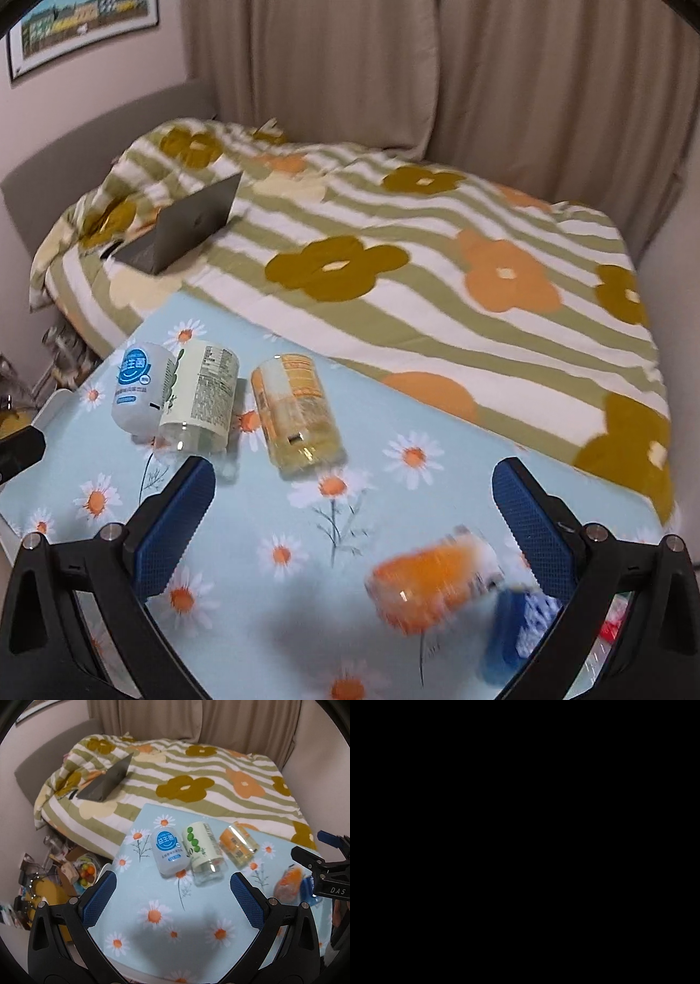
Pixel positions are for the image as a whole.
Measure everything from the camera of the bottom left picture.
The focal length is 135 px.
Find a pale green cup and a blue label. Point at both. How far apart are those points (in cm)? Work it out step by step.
Pale green cup: pixel (202, 853), depth ≈ 22.8 cm
Blue label: pixel (166, 840), depth ≈ 23.9 cm
Gap in the image plane ≈ 6.6 cm
Depth gap = 23.9 − 22.8 = 1.1 cm
Total distance = √(gap in the image plane² + depth gap²) = √(6.6² + 1.1²) = 6.7 cm
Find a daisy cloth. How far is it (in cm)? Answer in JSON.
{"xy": [166, 936], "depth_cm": 19.6}
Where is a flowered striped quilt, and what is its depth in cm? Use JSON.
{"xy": [196, 772], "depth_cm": 76.2}
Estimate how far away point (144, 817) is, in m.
0.34
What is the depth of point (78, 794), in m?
0.66
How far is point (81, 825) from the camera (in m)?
0.61
